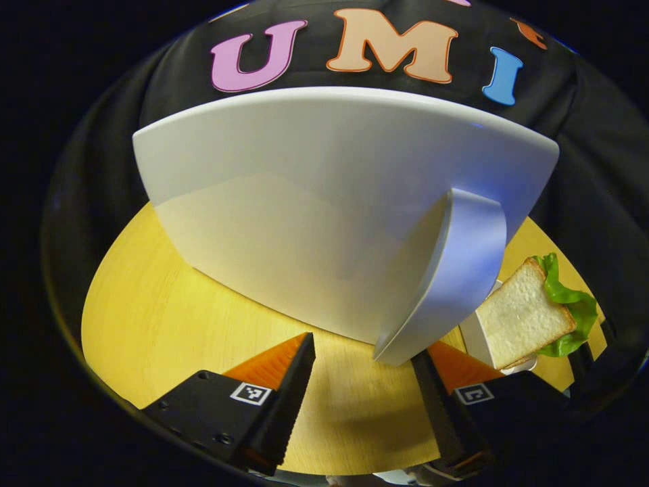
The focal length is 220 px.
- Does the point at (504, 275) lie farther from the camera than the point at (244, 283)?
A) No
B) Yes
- B) Yes
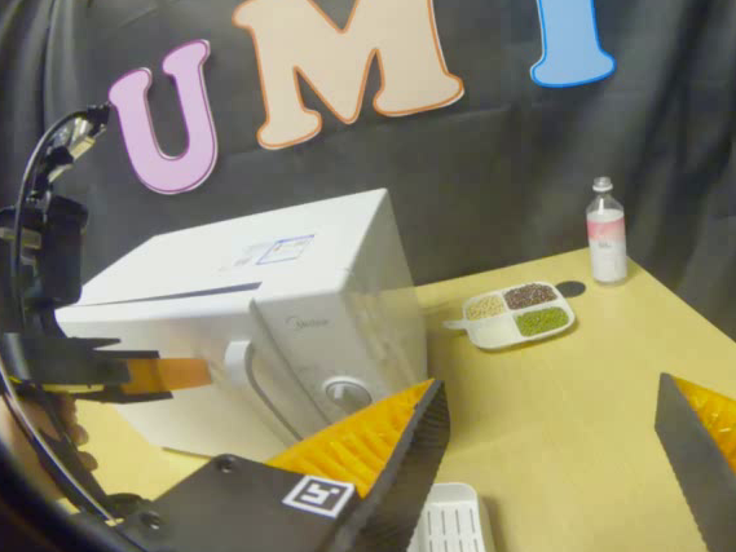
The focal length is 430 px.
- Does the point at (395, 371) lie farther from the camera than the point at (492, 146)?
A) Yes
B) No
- B) No
